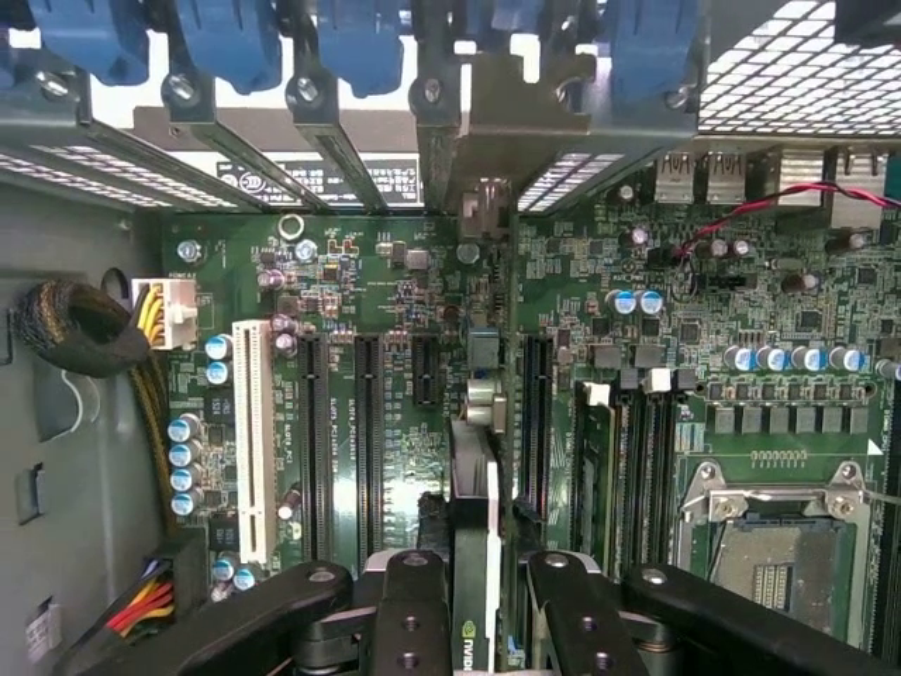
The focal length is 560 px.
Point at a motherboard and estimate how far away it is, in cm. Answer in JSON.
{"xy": [686, 411], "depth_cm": 20.9}
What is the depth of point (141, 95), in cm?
9.0
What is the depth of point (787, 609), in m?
0.217
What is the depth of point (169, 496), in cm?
20.3
